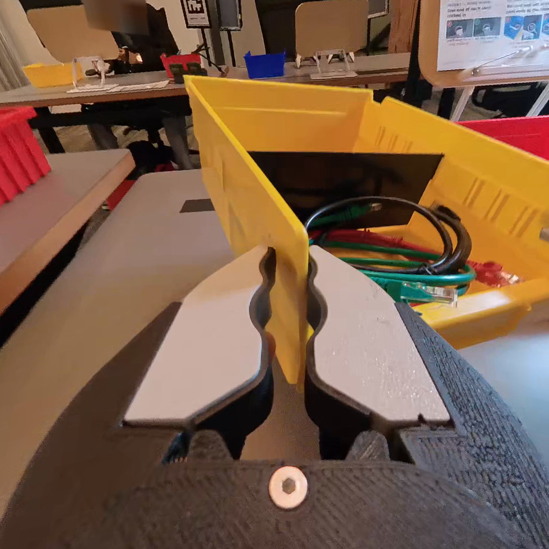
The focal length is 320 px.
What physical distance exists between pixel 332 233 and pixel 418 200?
0.317ft

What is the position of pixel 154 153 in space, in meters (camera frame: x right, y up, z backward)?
(-0.763, 0.770, -2.045)

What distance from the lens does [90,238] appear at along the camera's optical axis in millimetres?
497

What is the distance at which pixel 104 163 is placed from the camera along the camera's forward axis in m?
0.601

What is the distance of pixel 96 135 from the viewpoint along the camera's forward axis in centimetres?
199.8

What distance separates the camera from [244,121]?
33.8cm

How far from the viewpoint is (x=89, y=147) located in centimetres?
341.9

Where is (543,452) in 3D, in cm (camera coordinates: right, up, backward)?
(18.7, -12.4, -21.3)

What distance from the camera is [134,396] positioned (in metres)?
0.069

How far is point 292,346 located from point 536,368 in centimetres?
24.9

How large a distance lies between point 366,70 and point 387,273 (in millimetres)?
1793

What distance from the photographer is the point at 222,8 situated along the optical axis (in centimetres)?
204.6

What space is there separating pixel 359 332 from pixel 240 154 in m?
0.115

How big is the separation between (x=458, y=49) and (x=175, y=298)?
1.818ft

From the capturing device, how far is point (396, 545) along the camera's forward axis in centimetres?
4.4

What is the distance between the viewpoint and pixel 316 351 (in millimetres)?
78

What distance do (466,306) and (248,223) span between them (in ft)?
0.412

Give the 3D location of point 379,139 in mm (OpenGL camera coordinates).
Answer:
(119, 152, -350)
